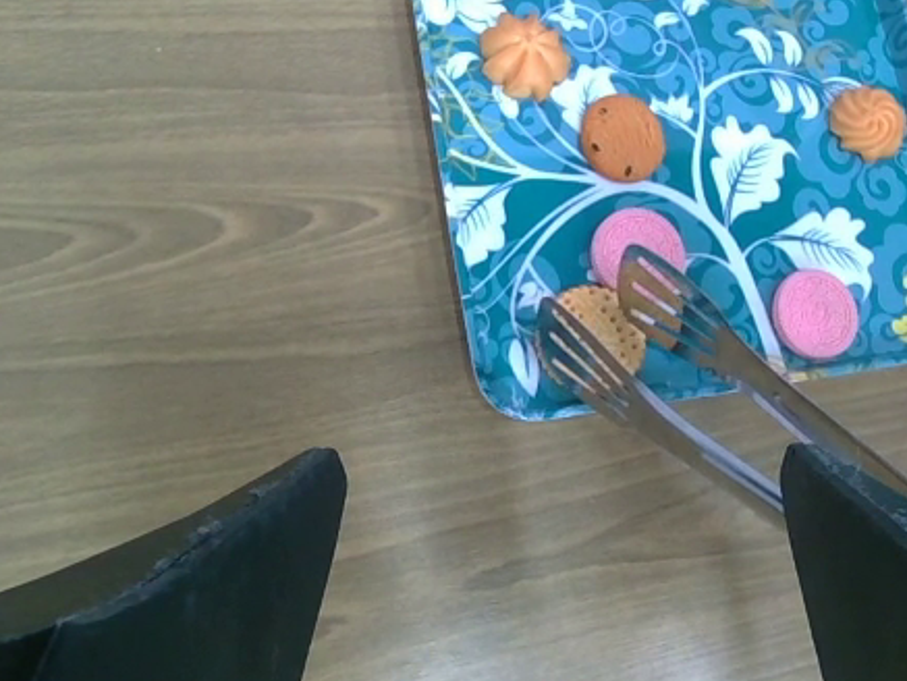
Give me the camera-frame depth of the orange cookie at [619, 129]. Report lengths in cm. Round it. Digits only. 38
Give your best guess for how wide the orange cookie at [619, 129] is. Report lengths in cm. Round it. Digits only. 4
